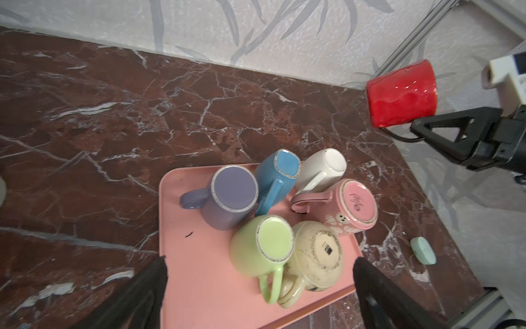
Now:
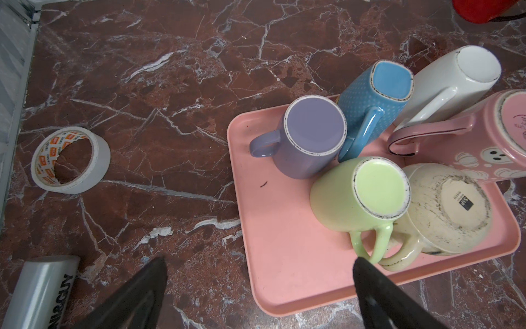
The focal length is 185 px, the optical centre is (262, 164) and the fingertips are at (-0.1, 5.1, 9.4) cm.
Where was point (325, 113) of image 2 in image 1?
[243, 179]
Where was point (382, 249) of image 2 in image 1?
[277, 288]
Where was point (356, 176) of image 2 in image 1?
[259, 230]
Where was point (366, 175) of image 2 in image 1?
[266, 229]
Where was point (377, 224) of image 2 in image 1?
[272, 267]
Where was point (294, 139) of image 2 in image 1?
[218, 197]
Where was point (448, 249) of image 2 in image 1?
[320, 284]
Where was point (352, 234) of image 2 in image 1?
[260, 279]
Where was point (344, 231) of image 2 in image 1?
[255, 277]
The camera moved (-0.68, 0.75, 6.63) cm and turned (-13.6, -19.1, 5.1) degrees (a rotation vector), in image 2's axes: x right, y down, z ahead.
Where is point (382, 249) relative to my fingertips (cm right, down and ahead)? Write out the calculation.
Match in image 1: (277, 288)
Lens distortion: small
Corrected for the turn = (277, 288) rotated by (13.6, 19.1, -5.1) degrees = (347, 236)
Disparity in x = 347 − 382 = -35 px
Pixels from centre = 347 − 262 = 85 px
Depth = (focal length × move right − pixels from centre × move ahead) / disparity = (185 × (-0.68) − 85 × 6.63) / (-35) = (-125.8 − 563.55) / (-35) = -689.35 / (-35) = 19.7 cm
Right of the camera ≈ 12.9 cm
Down from the camera ≈ 8.5 cm
From the fingertips = (right, down, depth) − fingertips = (12.9, 8.5, 19.7) − (-0.1, 5.1, 9.4) = (13.0, 3.4, 10.3) cm
Would closing now pinch that exact spot? no
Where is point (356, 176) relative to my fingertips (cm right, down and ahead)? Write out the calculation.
Match in image 1: (259, 230)
Lens distortion: small
Corrected for the turn = (259, 230) rotated by (13.6, 19.1, -5.1) degrees = (325, 183)
Disparity in x = 325 − 356 = -31 px
Pixels from centre = 325 − 262 = 63 px
Depth = (focal length × move right − pixels from centre × move ahead) / disparity = (185 × (-0.68) − 63 × 6.63) / (-31) = (-125.8 − 417.69) / (-31) = -543.49 / (-31) = 17.5 cm
Right of the camera = (x − centre x) × depth / focal length = (356 − 262) × 17.5 / 185 = 8.9 cm
Down from the camera = (y − centre y) × depth / focal length = (176 − 164) × 17.5 / 185 = 1.1 cm
From the fingertips = (right, down, depth) − fingertips = (8.9, 1.1, 17.5) − (-0.1, 5.1, 9.4) = (9.0, -4.0, 8.1) cm
Would closing now pinch that exact spot? no
